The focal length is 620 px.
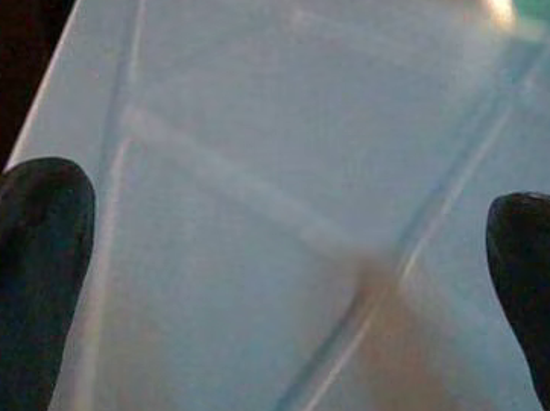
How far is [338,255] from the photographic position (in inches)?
5.89

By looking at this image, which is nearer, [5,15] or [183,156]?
[183,156]

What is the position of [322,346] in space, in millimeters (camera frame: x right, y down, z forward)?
(10, 29, 128)

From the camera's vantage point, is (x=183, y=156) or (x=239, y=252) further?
(x=183, y=156)

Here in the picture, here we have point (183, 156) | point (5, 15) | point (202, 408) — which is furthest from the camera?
point (5, 15)

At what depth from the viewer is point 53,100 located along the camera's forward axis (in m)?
0.200

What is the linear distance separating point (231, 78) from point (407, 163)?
0.241ft

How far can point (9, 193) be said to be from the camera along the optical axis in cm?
8.3

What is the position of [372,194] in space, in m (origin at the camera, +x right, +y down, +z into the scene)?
(0.027, -0.003, 0.169)

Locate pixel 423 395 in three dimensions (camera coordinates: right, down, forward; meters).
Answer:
(0.028, 0.036, 0.121)

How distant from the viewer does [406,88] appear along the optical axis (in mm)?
218

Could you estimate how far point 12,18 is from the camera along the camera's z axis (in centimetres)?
36.8

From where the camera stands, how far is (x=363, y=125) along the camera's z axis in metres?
0.197

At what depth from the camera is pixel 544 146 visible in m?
0.193

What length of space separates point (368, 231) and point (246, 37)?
12.1 cm

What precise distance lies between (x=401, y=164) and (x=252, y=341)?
7.8 cm

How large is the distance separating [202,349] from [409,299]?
0.048 metres

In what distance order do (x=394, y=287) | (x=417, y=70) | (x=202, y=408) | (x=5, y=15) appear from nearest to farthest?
1. (x=202, y=408)
2. (x=394, y=287)
3. (x=417, y=70)
4. (x=5, y=15)

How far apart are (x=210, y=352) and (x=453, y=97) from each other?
0.134m

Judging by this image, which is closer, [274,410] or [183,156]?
[274,410]

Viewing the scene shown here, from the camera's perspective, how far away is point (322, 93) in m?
0.212

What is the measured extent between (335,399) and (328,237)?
4.6 centimetres

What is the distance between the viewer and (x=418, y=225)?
0.160 meters
